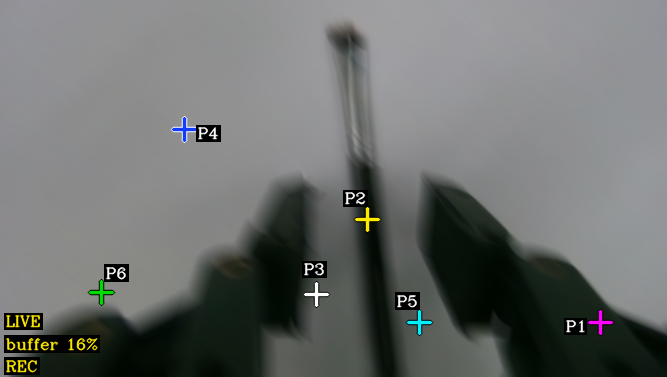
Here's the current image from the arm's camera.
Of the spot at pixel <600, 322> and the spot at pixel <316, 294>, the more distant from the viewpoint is the spot at pixel <316, 294>.
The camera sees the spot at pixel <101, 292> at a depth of 0.113 m.
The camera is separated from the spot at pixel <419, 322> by 0.113 m.
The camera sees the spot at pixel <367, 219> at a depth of 0.114 m.
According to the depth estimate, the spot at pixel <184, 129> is 0.117 m from the camera.
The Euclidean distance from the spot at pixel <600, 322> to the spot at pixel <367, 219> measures 0.069 m.
